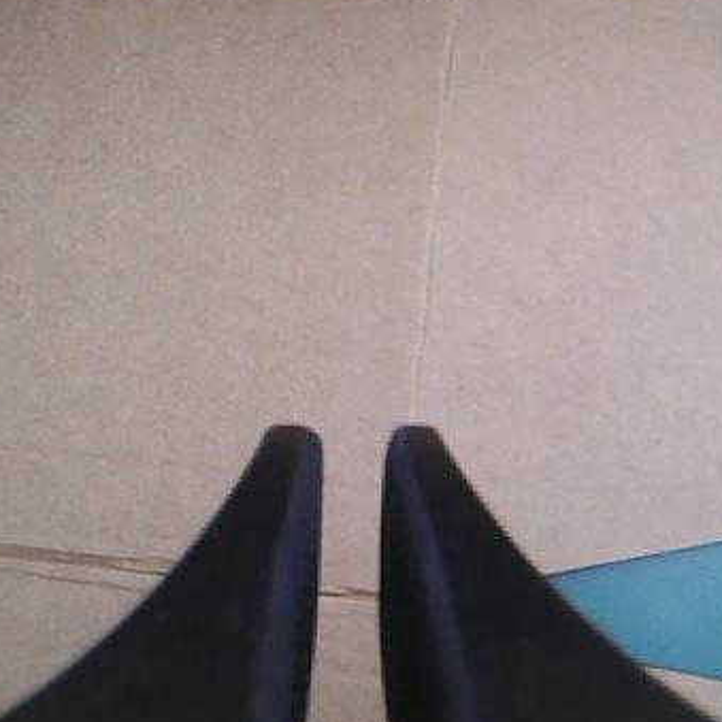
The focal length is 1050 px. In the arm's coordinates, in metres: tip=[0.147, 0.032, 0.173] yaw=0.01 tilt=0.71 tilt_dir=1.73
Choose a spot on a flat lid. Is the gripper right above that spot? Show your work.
Flat lid: at (45, 126)
Where the gripper would land: (398, 544)
Gap right in the picture ≈ -0.083 m
Gap up in the picture ≈ 0.093 m
Picture right, in the arm's axes = (cos(yaw), sin(yaw)) = (cos(0.01), sin(0.01)) = (1.000, 0.010)
Picture up, in the arm's axes = (-sin(yaw), cos(yaw)) = (-0.010, 1.000)
Move = gap right × picture right + gap up × picture up = -0.083 × (1.000, 0.010) + 0.093 × (-0.010, 1.000) = (-0.084, 0.092) m
Goal = tip + move = (0.147, 0.032) + (-0.084, 0.092) = (0.063, 0.124) m
Distance to move = √((-0.084)² + 0.092²) = 0.125 m
Lined up (within 0.02 m)? 0.125 ≥ 0.02, so no
